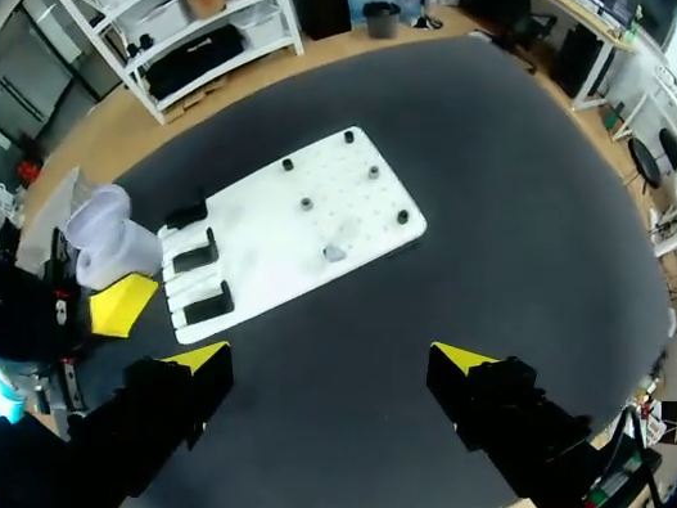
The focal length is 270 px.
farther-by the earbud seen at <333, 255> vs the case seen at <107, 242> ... 146 millimetres
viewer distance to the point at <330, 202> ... 283 millimetres
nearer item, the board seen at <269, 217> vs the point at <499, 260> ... the point at <499, 260>
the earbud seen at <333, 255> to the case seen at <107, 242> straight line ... 176 millimetres
